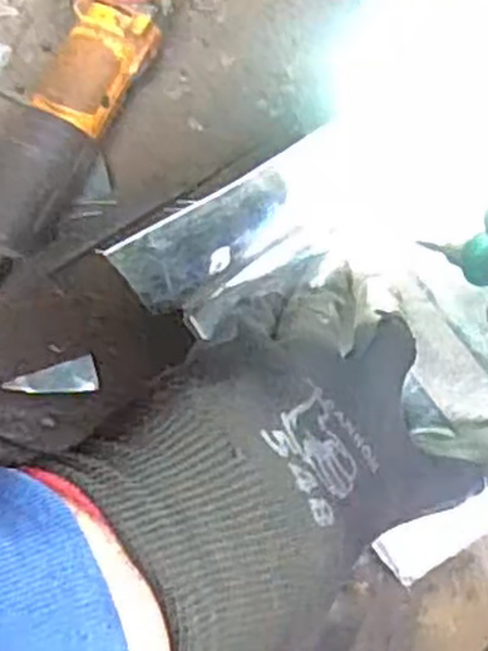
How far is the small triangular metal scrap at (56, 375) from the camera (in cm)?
65.8
